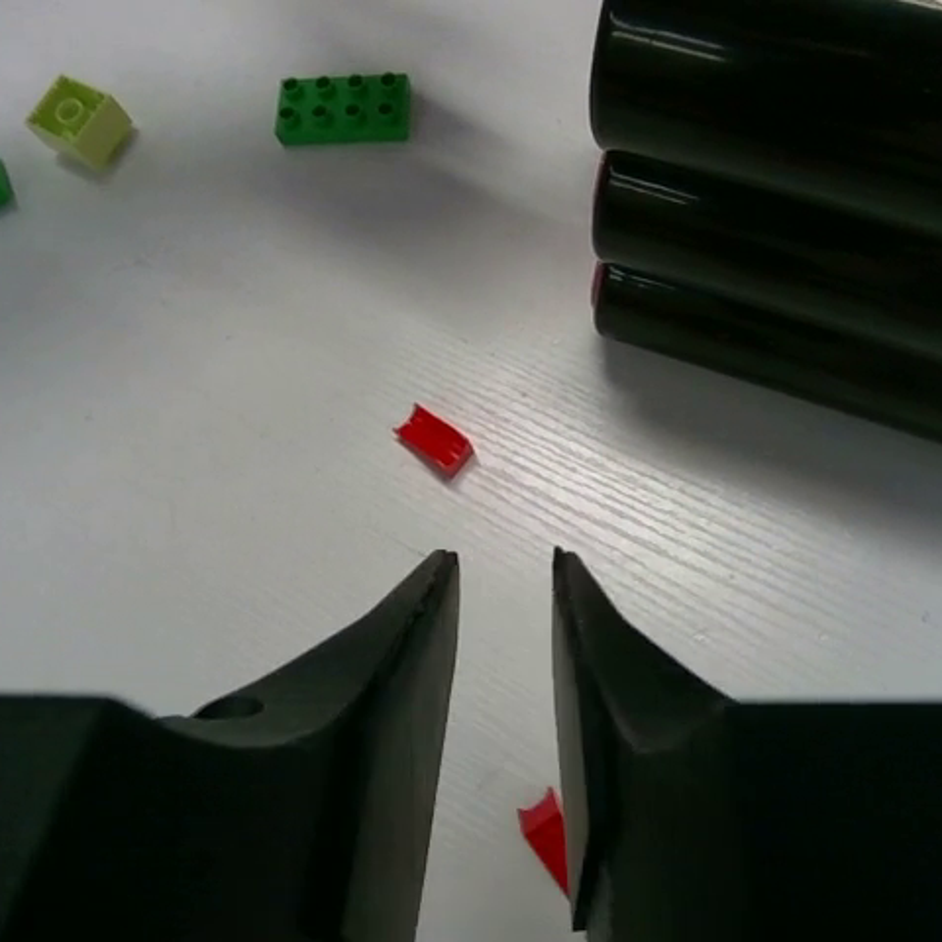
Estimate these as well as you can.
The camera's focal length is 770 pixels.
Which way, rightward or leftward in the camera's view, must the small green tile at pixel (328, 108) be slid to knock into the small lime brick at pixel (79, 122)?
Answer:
leftward
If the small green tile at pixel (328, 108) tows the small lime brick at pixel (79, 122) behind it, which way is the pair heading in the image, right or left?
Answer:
right
